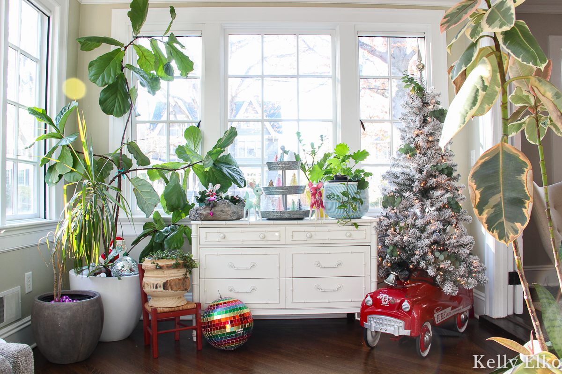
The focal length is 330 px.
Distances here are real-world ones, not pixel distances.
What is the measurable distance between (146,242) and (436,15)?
298 cm

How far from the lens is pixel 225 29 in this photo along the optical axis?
108 inches

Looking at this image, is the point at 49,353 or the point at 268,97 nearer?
the point at 49,353

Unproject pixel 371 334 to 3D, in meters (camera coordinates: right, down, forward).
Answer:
(0.55, 0.90, 2.02)

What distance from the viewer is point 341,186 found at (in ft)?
7.40

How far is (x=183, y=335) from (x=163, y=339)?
0.13 meters

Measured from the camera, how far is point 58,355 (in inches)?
70.1

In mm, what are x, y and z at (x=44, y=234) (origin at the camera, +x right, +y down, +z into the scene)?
(-1590, 319, 2238)

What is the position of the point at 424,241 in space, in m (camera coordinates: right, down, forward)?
(0.91, 0.34, 2.11)

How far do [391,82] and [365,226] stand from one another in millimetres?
1347

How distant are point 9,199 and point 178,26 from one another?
1728 millimetres

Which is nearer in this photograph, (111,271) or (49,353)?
(49,353)

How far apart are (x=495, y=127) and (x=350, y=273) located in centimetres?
151

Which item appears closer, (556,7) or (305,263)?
(305,263)

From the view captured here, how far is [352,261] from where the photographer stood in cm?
216

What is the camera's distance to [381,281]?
8.41 feet

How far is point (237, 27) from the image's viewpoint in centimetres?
273

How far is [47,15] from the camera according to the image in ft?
7.89

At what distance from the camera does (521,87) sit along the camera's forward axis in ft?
2.33

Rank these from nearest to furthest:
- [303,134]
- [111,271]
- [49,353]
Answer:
1. [49,353]
2. [111,271]
3. [303,134]

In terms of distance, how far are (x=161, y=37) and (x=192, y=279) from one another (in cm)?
193

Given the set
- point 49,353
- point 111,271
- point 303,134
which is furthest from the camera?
point 303,134

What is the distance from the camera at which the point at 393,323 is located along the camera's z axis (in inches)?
73.6
